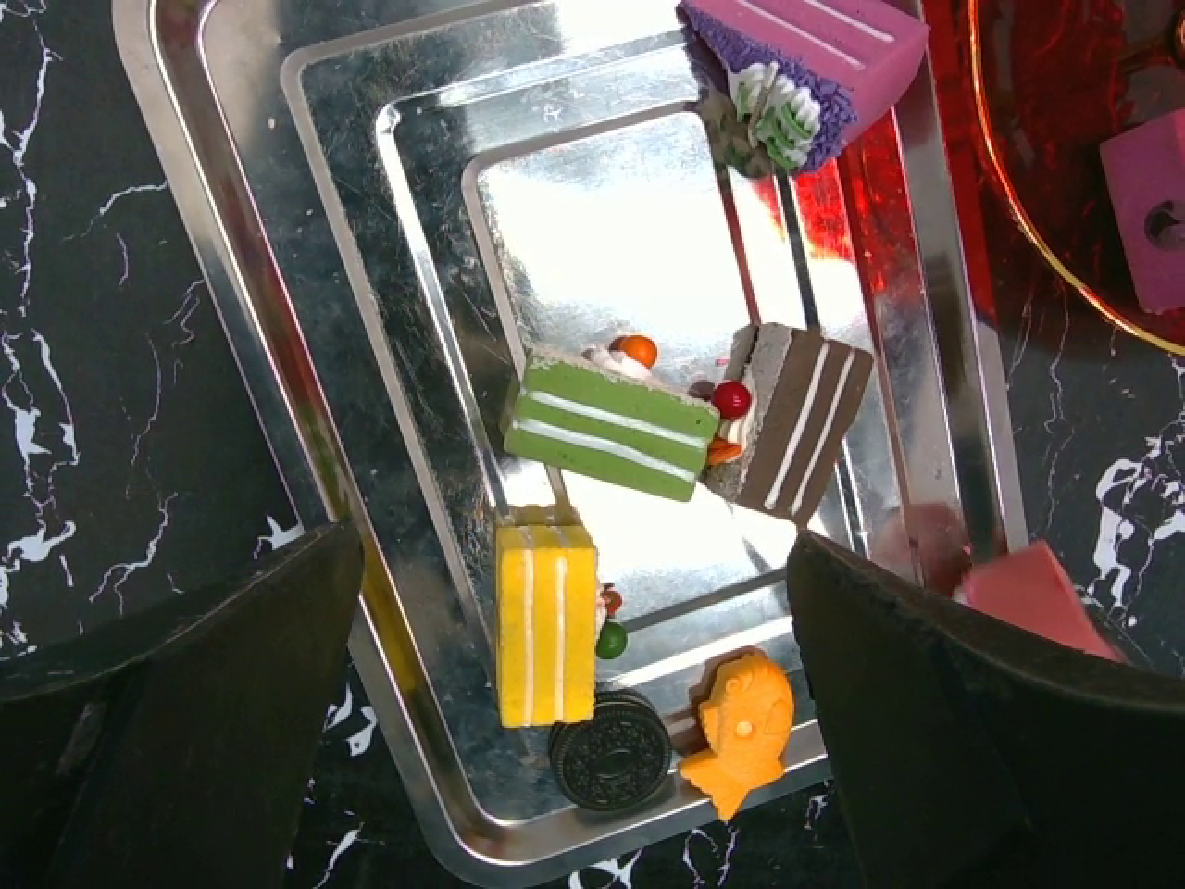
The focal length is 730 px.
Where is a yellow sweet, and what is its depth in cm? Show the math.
Location: (548, 588)
Endpoints: (548, 525), (548, 725)
Apparent span = 725 - 525 = 200 px
Actual span ≈ 6.8 cm
Distance = focal length × actual span / apparent span = 730 × 6.8 / 200 = 24.8 cm
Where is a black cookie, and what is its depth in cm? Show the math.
Location: (611, 760)
Endpoints: (563, 793), (659, 717)
Apparent span = √((659 - 563)² + (793 - 717)²) = 122 px
Actual span ≈ 4.7 cm
Distance = focal length × actual span / apparent span = 730 × 4.7 / 122 = 28.1 cm
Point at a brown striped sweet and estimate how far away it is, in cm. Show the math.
Location: (804, 378)
Endpoints: (751, 508), (811, 331)
Apparent span = √((811 - 751)² + (508 - 331)²) = 187 px
Actual span ≈ 6.2 cm
Distance = focal length × actual span / apparent span = 730 × 6.2 / 187 = 24.2 cm
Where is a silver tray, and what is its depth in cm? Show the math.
Location: (426, 189)
Endpoints: (278, 462), (955, 204)
Apparent span = √((955 - 278)² + (462 - 204)²) = 724 px
Actual span ≈ 25.8 cm
Distance = focal length × actual span / apparent span = 730 × 25.8 / 724 = 26.0 cm
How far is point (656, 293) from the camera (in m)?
0.255
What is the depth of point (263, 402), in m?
0.239
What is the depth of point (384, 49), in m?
0.227
